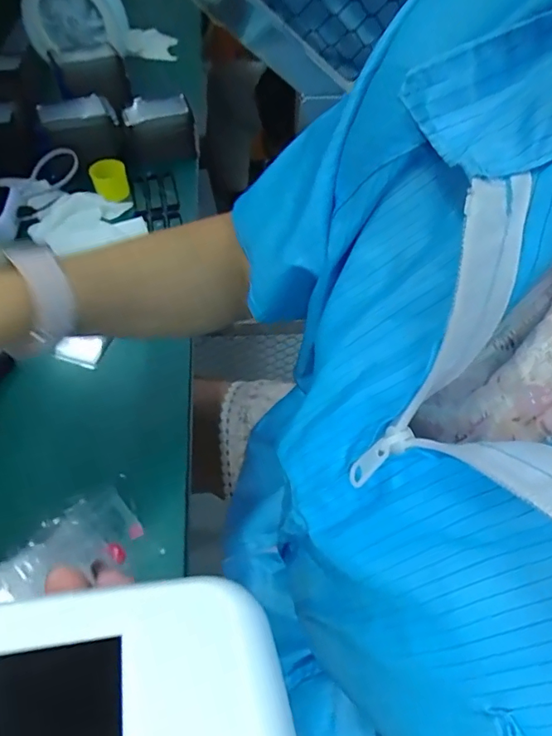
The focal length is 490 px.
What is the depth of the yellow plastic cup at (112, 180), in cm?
58.0
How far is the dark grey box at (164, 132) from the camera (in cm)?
61.7
